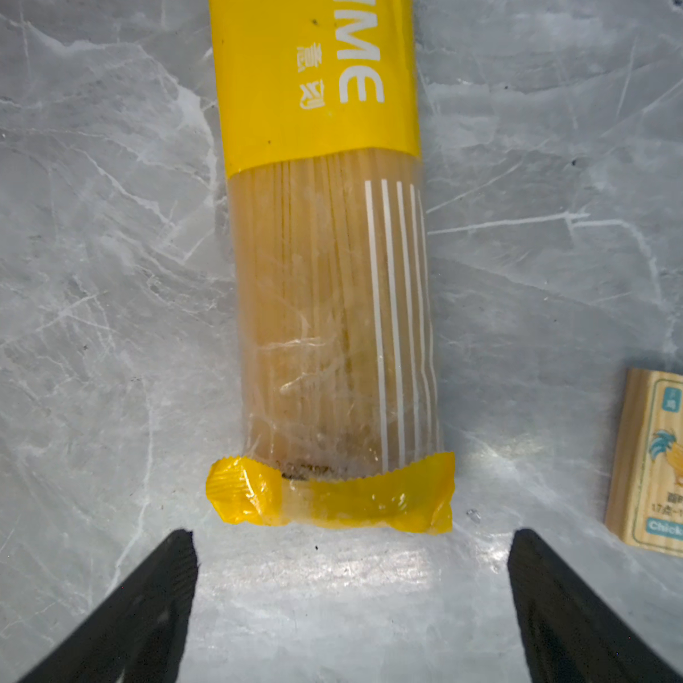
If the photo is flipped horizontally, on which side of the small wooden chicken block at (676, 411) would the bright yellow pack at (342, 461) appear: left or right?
right
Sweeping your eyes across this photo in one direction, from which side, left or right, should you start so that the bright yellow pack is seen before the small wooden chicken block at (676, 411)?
left
